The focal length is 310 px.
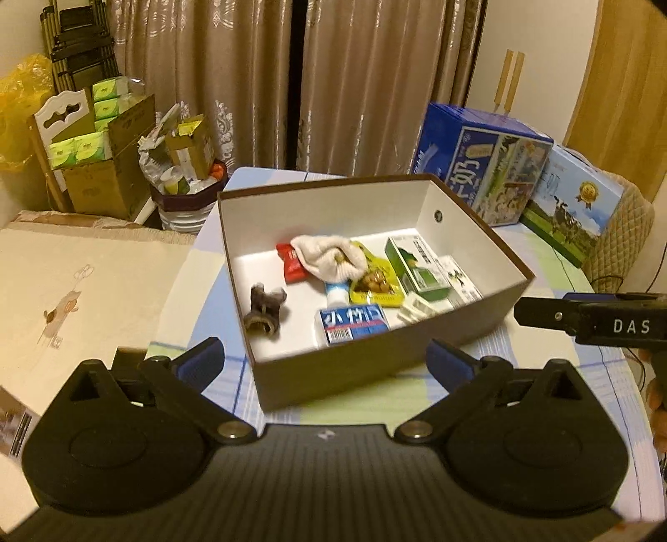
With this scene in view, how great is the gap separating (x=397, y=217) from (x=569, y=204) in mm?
411

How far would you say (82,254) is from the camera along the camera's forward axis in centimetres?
79.3

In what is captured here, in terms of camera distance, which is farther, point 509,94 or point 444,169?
point 509,94

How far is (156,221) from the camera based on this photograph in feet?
3.586

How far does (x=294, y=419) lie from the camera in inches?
11.87

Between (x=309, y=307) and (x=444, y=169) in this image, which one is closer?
(x=309, y=307)

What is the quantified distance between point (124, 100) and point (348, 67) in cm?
100.8

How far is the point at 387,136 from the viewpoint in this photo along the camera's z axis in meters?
1.475

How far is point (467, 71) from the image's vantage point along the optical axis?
1.116 meters

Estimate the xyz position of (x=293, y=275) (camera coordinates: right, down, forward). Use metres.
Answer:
(-0.045, 0.015, 0.426)

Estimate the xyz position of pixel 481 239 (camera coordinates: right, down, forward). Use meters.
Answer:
(0.223, -0.036, 0.409)

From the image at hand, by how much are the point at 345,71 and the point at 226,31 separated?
621mm

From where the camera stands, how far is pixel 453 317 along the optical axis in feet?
0.940

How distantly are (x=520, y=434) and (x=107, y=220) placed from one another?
48.14 inches

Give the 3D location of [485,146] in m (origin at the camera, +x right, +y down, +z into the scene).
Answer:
(0.261, -0.195, 0.437)

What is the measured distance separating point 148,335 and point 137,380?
681mm

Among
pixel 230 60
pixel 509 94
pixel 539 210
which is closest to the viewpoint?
pixel 539 210

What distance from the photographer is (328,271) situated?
0.391 meters

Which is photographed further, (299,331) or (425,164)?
(425,164)

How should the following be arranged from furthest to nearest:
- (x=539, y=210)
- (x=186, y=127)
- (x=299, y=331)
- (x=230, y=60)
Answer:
1. (x=230, y=60)
2. (x=186, y=127)
3. (x=539, y=210)
4. (x=299, y=331)

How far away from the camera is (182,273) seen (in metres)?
0.425

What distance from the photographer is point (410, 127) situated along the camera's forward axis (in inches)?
54.25

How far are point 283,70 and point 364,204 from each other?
1.124 m
